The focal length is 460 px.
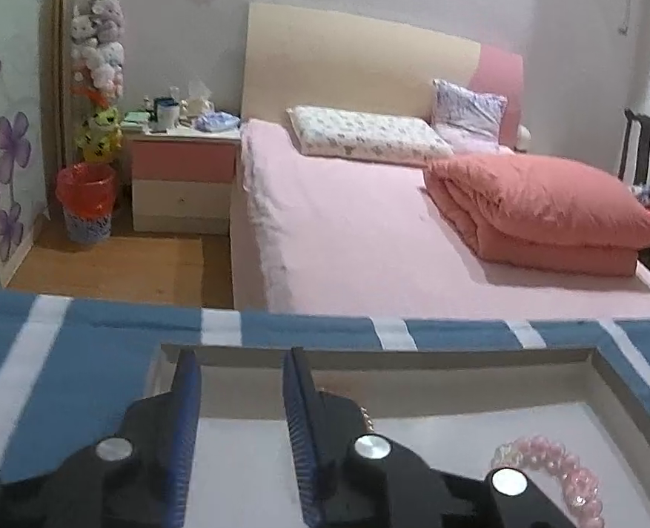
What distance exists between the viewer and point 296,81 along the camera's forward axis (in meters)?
1.950

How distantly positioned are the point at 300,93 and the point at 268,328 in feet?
6.060

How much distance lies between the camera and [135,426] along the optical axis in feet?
0.269

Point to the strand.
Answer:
(367, 420)

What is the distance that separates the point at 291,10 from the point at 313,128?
61.1 centimetres

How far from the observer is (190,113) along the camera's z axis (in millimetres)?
1830

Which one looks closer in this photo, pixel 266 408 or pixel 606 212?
pixel 266 408

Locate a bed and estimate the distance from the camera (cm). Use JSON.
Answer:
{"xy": [393, 229], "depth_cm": 126.8}

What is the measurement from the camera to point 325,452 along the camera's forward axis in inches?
3.23

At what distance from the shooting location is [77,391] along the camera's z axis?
232 mm

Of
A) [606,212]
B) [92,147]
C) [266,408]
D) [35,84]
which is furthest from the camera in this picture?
[92,147]

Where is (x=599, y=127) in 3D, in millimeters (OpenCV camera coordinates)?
(1833, -841, 2485)

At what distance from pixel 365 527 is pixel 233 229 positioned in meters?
1.599

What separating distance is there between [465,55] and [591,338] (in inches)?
80.68

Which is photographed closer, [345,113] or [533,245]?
[533,245]

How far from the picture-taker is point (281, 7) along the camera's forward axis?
1791 mm

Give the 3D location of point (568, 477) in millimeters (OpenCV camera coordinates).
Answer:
(159, 131, 234)

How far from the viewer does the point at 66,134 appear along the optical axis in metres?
1.803

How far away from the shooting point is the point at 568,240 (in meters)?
1.158
